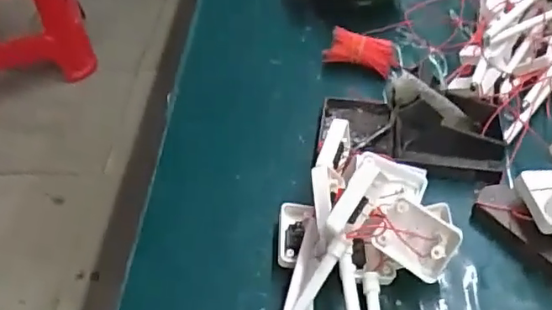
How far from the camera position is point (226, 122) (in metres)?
0.677

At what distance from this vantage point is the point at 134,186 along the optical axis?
1.413 metres

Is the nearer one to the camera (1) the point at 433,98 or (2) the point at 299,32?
(1) the point at 433,98

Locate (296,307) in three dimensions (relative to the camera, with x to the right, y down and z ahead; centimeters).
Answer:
(1.3, 9.3, 35.3)

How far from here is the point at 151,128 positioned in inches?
59.43

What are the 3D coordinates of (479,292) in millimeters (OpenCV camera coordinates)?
(139, 94, 390)

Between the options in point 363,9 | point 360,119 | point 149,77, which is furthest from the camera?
point 149,77

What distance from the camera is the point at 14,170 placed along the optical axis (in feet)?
4.676

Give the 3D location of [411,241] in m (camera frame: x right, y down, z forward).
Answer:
(0.087, 0.055, 0.365)

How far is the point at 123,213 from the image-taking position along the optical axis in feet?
4.327

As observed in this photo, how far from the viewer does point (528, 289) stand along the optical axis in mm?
395

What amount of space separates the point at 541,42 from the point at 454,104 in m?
0.148

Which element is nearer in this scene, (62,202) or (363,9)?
(363,9)

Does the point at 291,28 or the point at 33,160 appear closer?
the point at 291,28

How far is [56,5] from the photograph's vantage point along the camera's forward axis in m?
1.441

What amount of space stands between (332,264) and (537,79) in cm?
28.5

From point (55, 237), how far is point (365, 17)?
95.9cm

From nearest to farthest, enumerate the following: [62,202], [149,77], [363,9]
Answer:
[363,9] < [62,202] < [149,77]

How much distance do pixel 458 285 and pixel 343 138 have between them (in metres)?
0.131

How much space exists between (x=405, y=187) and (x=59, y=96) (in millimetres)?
1314

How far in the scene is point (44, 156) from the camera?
1446mm

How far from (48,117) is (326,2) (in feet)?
3.676

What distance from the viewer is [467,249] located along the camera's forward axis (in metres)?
0.420
